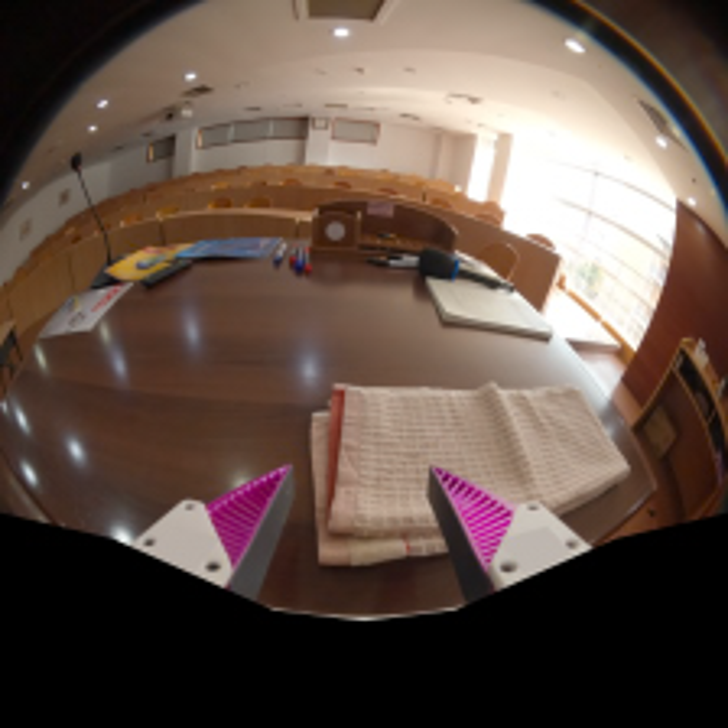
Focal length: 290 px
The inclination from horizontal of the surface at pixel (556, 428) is 1 degree.
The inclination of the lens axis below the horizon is 38 degrees.
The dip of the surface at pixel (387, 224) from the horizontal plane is 82 degrees.
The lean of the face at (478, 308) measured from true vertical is 90 degrees.
